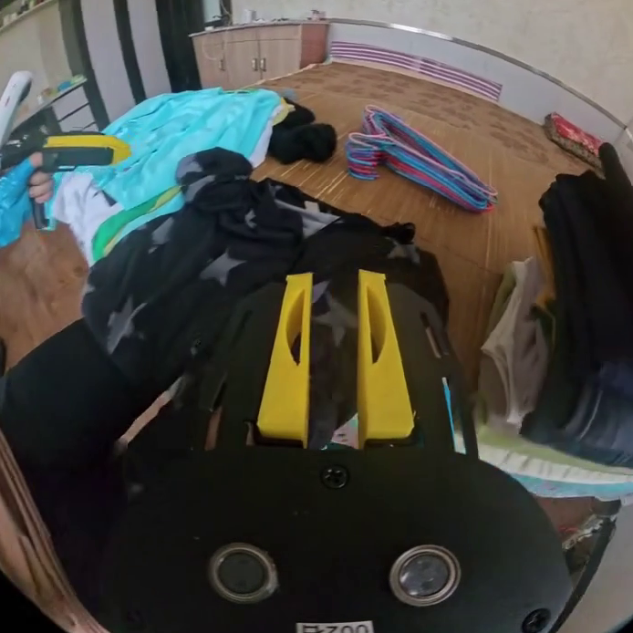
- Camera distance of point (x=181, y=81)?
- Approx. 2293 mm.
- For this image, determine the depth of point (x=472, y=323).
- Approx. 409 mm.
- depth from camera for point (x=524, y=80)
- Approx. 947 mm.
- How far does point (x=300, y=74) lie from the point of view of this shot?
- Approx. 1279 mm.
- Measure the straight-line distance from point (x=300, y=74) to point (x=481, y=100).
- Approx. 1420 mm.
